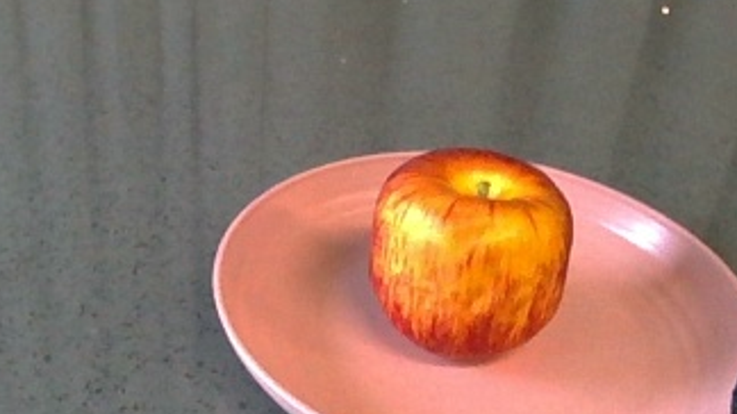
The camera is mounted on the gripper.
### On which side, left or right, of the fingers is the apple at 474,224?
right

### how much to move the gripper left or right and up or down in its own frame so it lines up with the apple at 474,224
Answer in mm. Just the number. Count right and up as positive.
63, -89

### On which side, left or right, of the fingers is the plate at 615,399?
right

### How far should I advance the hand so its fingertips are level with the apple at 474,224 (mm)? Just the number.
171

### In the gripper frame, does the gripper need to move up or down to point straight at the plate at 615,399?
down

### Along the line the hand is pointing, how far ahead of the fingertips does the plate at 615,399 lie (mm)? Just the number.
156

